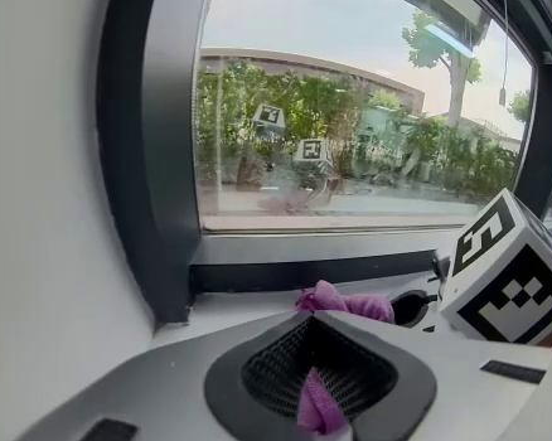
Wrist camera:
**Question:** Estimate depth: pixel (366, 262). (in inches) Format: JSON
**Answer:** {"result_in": 10.1}

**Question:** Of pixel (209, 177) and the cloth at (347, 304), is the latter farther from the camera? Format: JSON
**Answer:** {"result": false}

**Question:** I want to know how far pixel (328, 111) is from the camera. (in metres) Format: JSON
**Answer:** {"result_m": 0.258}

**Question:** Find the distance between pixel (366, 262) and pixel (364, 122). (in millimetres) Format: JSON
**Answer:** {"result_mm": 225}

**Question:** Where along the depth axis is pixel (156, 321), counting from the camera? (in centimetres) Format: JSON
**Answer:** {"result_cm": 20.3}

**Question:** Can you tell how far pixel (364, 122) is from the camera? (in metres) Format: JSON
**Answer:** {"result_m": 0.266}

